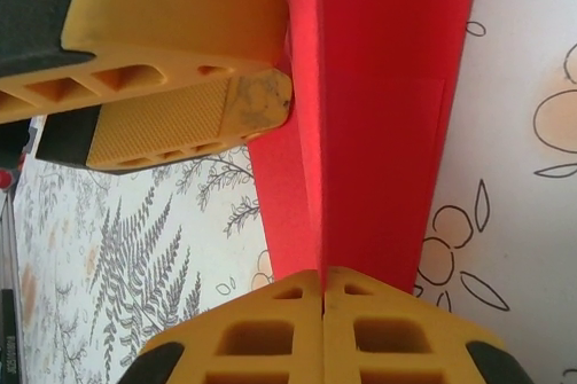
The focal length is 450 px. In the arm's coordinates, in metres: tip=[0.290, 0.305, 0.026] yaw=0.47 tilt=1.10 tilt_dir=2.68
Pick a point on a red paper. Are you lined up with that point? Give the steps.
Red paper: pixel (387, 25)
Spot straight below the gripper: (367, 291)
Offset right in the image ≈ 0.017 m
Offset up in the image ≈ 0.058 m
Image right, in the arm's axes = (cos(yaw), sin(yaw)) = (cos(0.47), sin(0.47)) = (0.892, 0.453)
Image up, in the arm's axes = (-sin(yaw), cos(yaw)) = (-0.453, 0.892)
Move = offset right × image right + offset up × image up = 0.017 × (0.892, 0.453) + 0.058 × (-0.453, 0.892) = (-0.011, 0.059) m
New position = tip + move = (0.290, 0.305) + (-0.011, 0.059) = (0.279, 0.364) m
Length of the move = √((-0.011)² + 0.059²) = 0.060 m
Lined up (within 0.02 m)? 0.060 ≥ 0.02, so no
